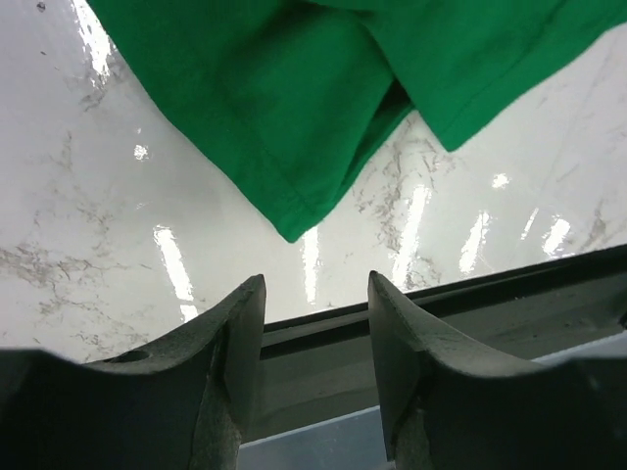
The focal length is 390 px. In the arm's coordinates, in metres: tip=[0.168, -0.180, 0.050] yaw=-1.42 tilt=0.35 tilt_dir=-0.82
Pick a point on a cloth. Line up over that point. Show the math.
Cloth: pixel (288, 90)
Going straight down, the gripper lands at: (292, 229)
Error right in the picture ≈ 0.001 m
Error up in the picture ≈ 0.064 m
Picture right, in the arm's axes = (cos(yaw), sin(yaw)) = (cos(-1.42), sin(-1.42)) = (0.150, -0.989)
Picture up, in the arm's axes = (-sin(yaw), cos(yaw)) = (0.989, 0.150)
Move = error right × picture right + error up × picture up = 0.001 × (0.150, -0.989) + 0.064 × (0.989, 0.150) = (0.063, 0.009) m
Target = tip + move = (0.168, -0.180) + (0.063, 0.009) = (0.231, -0.171) m
Distance to move = √(0.063² + 0.009²) = 0.064 m
Lined up already (within 0.02 m)? 0.064 ≥ 0.02, so no
